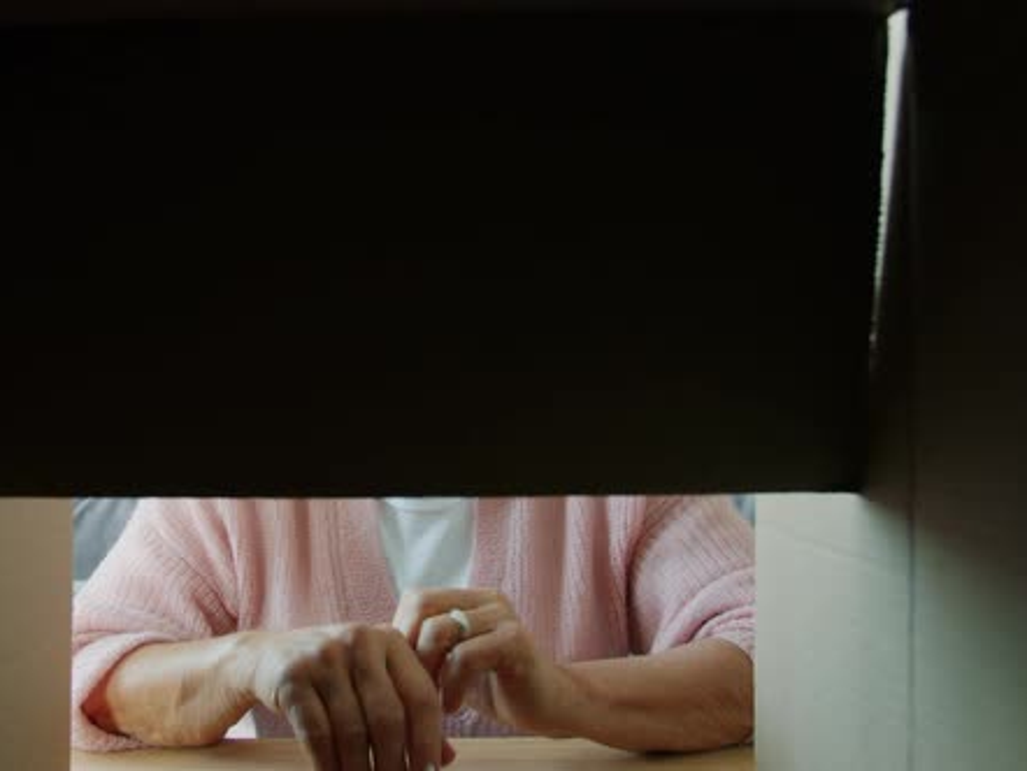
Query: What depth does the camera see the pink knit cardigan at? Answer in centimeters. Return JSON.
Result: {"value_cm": 109.0}
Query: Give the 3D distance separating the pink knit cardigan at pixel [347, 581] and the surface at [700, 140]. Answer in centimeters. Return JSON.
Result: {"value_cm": 68.2}
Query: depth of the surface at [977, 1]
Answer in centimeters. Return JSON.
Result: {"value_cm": 45.9}
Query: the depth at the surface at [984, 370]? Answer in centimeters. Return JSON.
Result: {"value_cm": 44.7}
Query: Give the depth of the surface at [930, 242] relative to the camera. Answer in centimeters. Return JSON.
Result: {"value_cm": 47.1}
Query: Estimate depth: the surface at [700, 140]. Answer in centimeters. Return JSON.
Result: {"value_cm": 47.7}
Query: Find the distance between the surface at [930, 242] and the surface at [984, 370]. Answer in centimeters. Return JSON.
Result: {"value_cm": 5.3}
